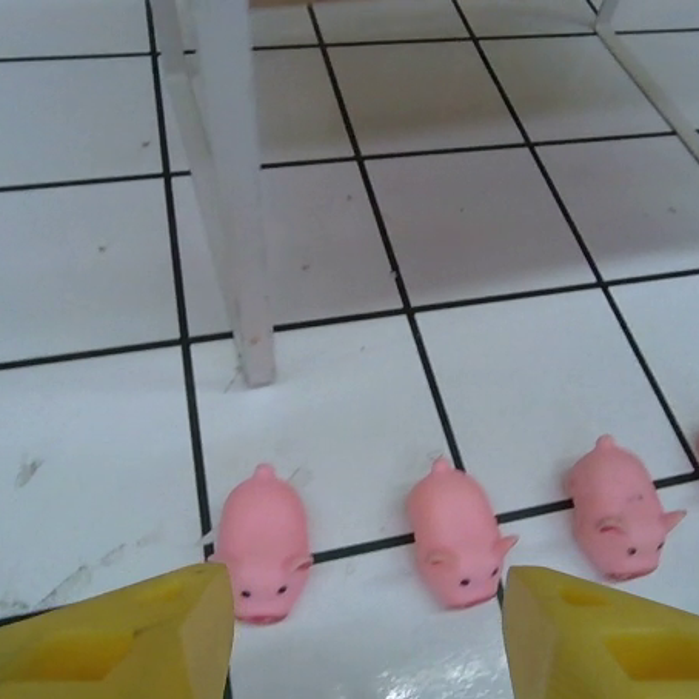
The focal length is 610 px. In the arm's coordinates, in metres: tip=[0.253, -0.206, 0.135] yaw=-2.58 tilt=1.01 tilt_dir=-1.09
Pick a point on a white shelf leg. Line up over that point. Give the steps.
White shelf leg: pixel (231, 202)
Going straight down, the gripper lands at: (315, 670)
Error right in the image ~ -0.033 m
Error up in the image ~ 0.108 m
Image right, in the arm's axes = (cos(yaw), sin(yaw)) = (cos(-2.58), sin(-2.58)) = (-0.846, -0.533)
Image up, in the arm's axes = (-sin(yaw), cos(yaw)) = (0.533, -0.846)
Move = error right * image right + error up * image up = -0.033 * (-0.846, -0.533) + 0.108 * (0.533, -0.846) = (0.085, -0.074) m
Goal = tip + move = (0.253, -0.206) + (0.085, -0.074) = (0.338, -0.280) m
Distance to move = sqrt(0.085**2 + (-0.074)**2) = 0.113 m
Lined up before moving (within 0.02 m)? 0.113 >= 0.02, so no
